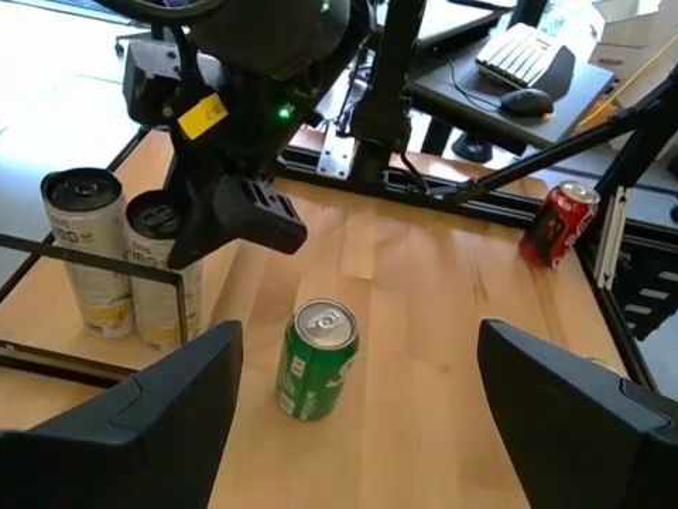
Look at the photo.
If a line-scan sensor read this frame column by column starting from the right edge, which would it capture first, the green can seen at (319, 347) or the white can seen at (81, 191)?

The green can.

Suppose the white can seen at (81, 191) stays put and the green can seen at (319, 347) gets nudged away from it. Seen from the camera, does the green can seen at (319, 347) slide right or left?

Right.

